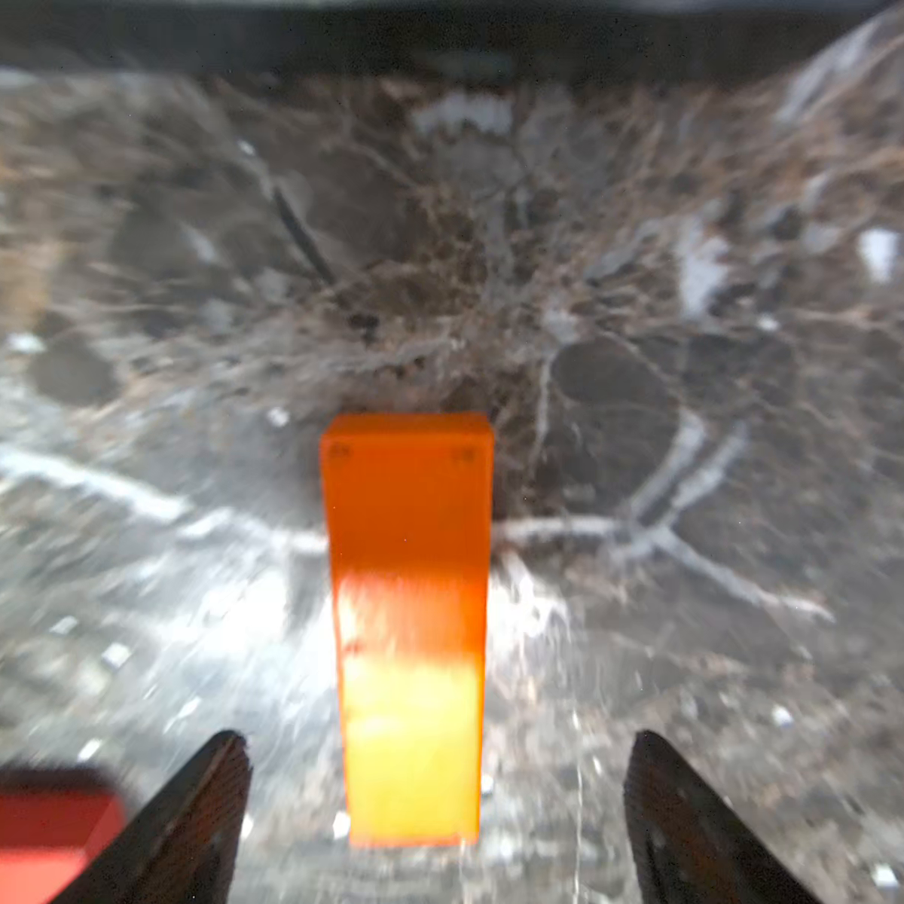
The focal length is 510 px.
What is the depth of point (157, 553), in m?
0.106
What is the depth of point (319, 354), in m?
0.093
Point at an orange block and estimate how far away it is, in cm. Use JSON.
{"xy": [405, 465], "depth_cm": 8.5}
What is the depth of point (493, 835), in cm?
13.3
